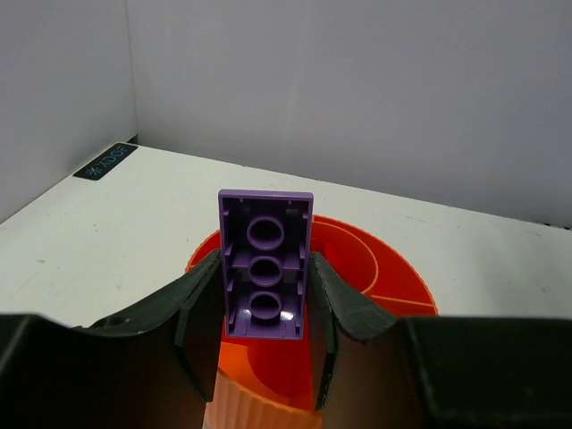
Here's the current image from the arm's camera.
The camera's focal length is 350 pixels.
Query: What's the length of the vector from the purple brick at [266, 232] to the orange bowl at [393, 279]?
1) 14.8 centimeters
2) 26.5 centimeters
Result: 1
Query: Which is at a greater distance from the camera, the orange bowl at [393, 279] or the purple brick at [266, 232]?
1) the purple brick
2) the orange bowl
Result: 2
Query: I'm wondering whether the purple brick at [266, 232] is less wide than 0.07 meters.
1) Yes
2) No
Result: 1
